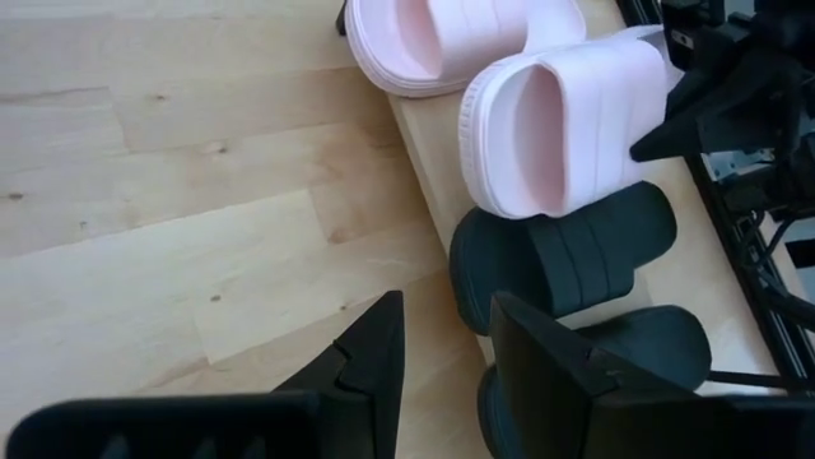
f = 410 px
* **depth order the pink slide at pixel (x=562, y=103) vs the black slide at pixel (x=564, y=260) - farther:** The black slide
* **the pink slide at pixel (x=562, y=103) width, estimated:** 12.1cm
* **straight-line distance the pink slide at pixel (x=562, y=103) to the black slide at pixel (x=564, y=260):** 10.1cm
